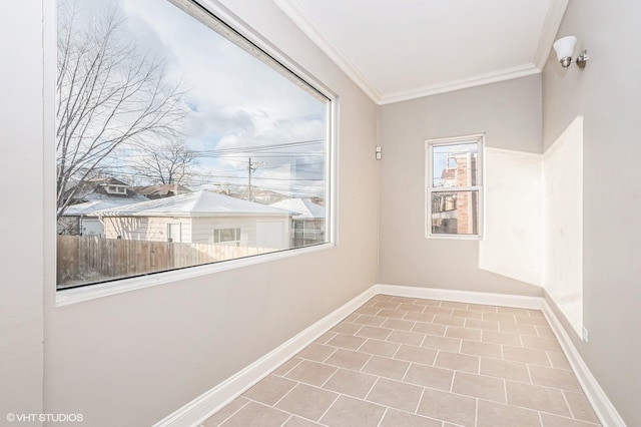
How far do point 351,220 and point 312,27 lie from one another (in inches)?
78.2

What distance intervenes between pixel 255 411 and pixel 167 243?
3.59ft

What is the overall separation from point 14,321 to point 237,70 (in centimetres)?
187

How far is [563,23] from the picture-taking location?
286 cm

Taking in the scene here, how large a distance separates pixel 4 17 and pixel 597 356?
3188 mm

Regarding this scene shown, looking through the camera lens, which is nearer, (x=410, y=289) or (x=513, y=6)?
(x=513, y=6)

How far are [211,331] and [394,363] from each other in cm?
140

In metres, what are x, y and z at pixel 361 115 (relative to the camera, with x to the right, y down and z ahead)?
(0.50, -1.20, 4.18)

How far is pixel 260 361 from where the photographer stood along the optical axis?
7.81ft

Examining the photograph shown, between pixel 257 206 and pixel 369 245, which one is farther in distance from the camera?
pixel 369 245

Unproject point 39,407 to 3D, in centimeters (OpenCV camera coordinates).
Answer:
(-98, 68, 119)

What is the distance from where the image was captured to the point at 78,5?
143 centimetres

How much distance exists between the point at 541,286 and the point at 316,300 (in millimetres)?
2699

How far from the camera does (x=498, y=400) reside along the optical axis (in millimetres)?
2080

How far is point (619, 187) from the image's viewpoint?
1710 millimetres

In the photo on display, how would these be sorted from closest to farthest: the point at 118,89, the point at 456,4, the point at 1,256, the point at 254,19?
the point at 1,256
the point at 118,89
the point at 254,19
the point at 456,4

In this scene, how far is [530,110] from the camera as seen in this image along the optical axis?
393 cm

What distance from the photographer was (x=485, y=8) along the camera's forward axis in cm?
281

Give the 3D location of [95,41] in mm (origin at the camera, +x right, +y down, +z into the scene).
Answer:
(-984, -751, 1491)

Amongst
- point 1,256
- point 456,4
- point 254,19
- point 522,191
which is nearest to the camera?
point 1,256

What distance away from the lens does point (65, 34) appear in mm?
1378

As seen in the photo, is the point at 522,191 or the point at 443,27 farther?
the point at 522,191

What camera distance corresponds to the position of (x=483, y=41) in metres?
3.34
